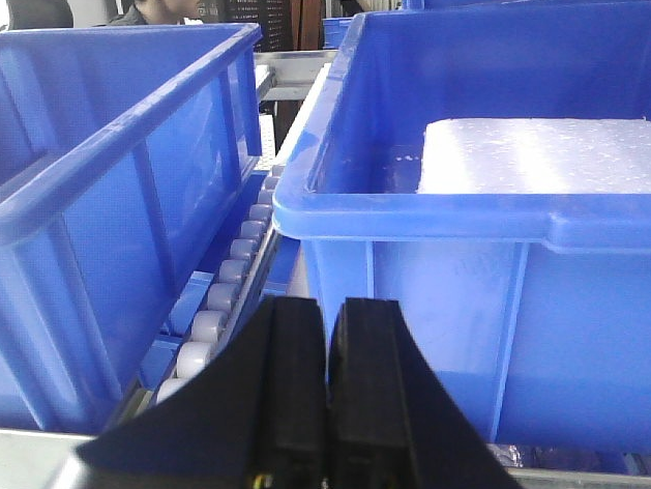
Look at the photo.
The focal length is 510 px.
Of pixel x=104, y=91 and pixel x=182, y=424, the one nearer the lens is pixel x=182, y=424.
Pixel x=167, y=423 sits 7.5 centimeters from the camera.
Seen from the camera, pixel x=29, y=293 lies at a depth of 26.0 centimeters.
